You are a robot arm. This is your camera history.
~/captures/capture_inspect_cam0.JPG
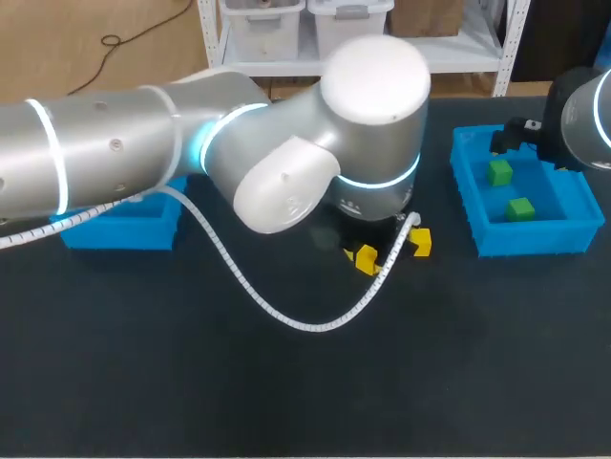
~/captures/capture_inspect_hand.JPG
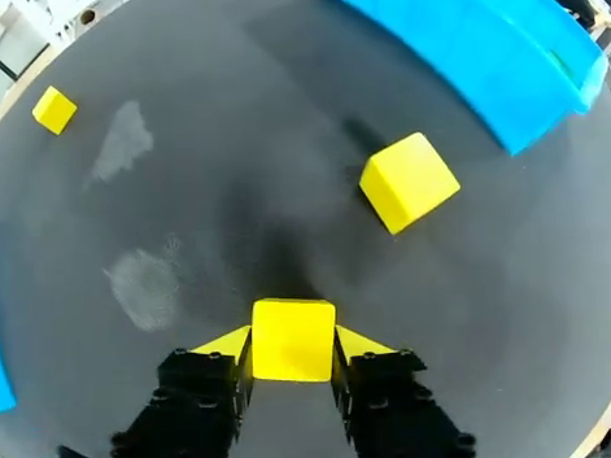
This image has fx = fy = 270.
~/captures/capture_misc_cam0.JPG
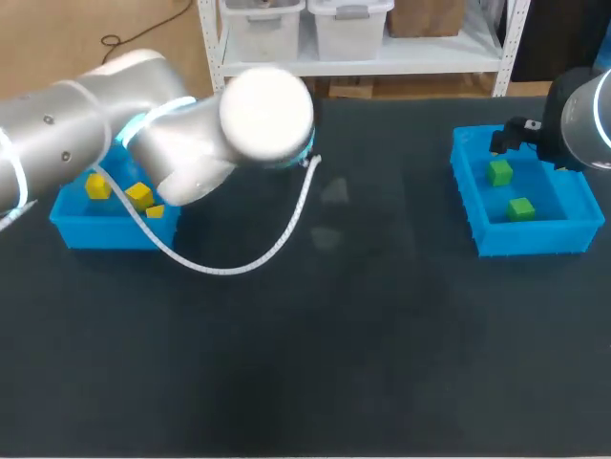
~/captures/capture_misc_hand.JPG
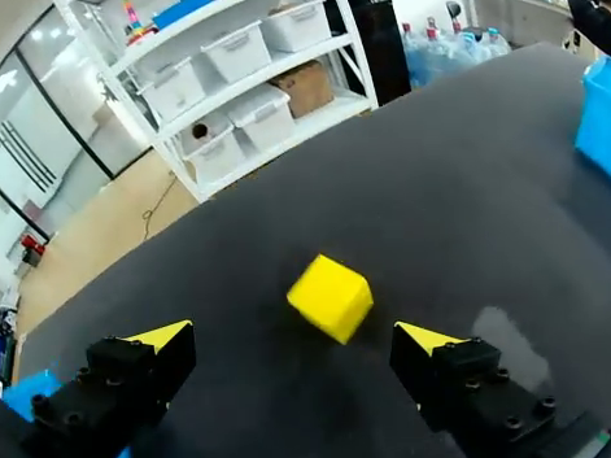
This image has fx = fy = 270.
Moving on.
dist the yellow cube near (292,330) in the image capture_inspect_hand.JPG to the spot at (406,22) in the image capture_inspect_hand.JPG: 19.6 cm
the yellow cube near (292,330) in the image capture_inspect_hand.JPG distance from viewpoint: 9.8 cm
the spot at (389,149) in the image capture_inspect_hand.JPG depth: 10.8 cm
